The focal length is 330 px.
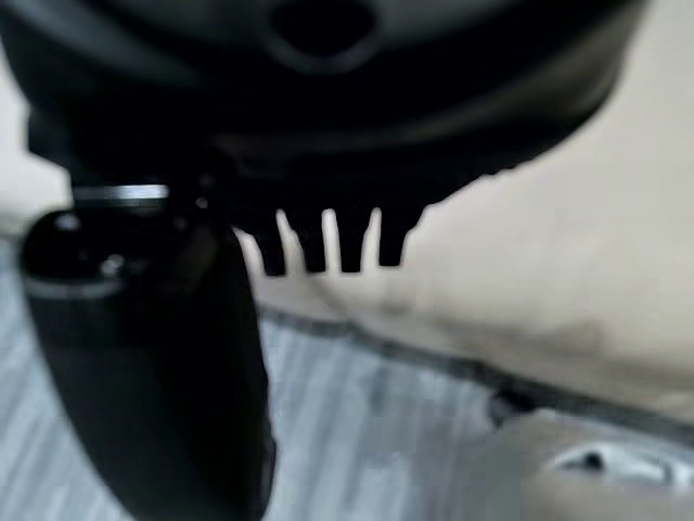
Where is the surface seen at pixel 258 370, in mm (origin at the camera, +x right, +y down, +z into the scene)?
(-24, 27, 88)

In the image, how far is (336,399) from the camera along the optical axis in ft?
2.248

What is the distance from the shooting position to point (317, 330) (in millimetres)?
739

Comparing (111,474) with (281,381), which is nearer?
(111,474)

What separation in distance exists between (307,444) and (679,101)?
0.735 meters

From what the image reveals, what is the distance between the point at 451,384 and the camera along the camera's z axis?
62.5cm

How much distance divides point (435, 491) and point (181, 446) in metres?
0.655

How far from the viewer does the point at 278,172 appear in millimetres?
67

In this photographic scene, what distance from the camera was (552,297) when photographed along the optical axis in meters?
0.220

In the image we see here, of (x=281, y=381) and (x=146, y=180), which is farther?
(x=281, y=381)

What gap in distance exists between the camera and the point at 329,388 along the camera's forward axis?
69.9 centimetres

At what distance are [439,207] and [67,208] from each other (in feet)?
0.706

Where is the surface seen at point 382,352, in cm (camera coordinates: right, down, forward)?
(7.4, 16.8, 68.1)

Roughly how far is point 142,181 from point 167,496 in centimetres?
6.9

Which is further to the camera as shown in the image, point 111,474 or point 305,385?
point 305,385

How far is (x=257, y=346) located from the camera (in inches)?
3.46

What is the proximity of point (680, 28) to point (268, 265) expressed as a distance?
25.2 centimetres

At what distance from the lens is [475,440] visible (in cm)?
58.1

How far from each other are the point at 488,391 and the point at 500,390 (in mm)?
20

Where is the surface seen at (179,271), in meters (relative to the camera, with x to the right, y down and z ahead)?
(-0.030, 0.000, 0.059)

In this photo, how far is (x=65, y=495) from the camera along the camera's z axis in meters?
0.745
